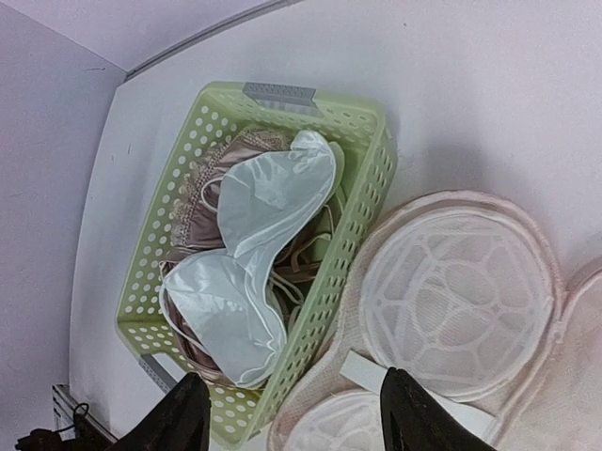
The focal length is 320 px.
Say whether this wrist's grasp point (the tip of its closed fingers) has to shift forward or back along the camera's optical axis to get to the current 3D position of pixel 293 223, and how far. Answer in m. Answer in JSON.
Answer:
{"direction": "forward", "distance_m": 0.137}

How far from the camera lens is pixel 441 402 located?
0.207m

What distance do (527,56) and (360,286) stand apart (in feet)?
0.905

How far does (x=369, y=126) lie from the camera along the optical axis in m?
0.232

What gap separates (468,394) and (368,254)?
13.8 cm

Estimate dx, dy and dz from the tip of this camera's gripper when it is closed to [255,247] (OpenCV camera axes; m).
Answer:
(-0.029, -0.036, 0.139)

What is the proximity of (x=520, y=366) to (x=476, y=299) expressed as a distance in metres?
0.065

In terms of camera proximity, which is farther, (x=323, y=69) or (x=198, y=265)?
(x=323, y=69)

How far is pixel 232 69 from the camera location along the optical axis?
42.2 cm

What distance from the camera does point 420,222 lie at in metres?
0.229

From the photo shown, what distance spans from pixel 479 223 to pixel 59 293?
2.351ft

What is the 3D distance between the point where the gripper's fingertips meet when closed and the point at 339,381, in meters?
0.182

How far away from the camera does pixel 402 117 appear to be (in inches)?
11.24

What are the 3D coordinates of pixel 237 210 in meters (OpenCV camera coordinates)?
(-0.050, -0.014, 0.281)

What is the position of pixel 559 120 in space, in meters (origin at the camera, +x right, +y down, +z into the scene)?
(0.233, -0.093, 0.208)

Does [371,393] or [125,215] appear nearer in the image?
[371,393]

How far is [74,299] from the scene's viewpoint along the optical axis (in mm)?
546

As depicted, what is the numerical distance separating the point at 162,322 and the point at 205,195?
0.170m

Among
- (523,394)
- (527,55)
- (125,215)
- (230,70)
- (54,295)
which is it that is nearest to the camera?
(523,394)

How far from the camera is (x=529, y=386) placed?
177 millimetres

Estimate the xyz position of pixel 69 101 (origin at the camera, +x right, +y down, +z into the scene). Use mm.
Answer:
(-480, -268, 540)

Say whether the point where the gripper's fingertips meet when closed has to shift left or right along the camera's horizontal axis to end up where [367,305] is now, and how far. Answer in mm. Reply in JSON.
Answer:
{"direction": "right", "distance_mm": 59}

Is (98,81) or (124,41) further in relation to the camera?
(98,81)

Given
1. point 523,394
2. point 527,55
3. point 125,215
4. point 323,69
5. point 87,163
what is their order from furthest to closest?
point 87,163
point 125,215
point 323,69
point 527,55
point 523,394

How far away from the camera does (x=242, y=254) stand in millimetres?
234

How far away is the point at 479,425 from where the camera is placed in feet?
0.619

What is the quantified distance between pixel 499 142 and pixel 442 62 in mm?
103
